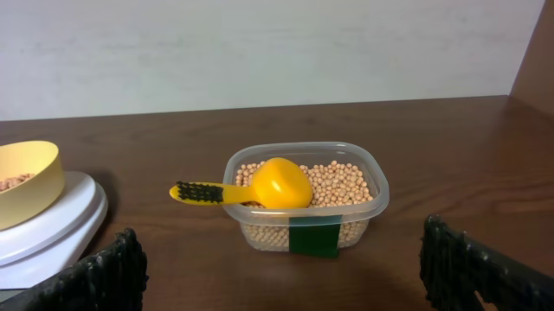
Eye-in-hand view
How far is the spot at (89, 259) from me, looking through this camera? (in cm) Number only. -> 7.5
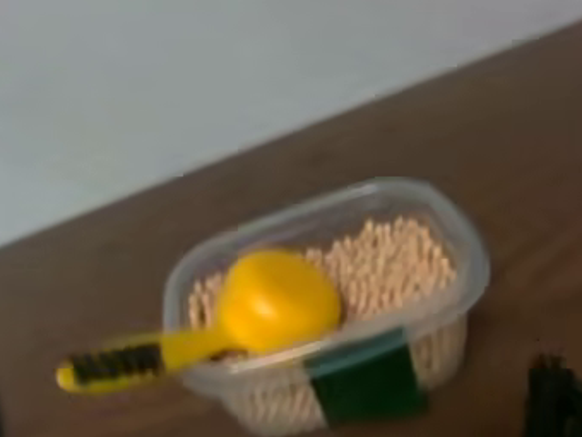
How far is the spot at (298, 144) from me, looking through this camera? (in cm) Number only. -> 59.0
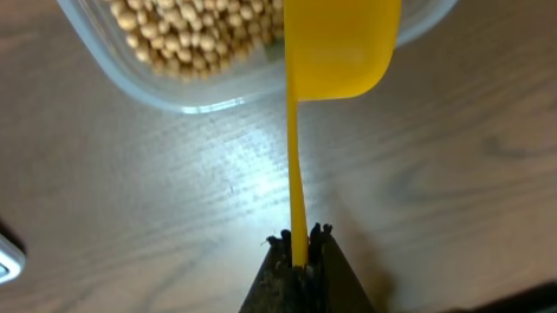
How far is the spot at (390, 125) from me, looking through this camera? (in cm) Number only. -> 26.3
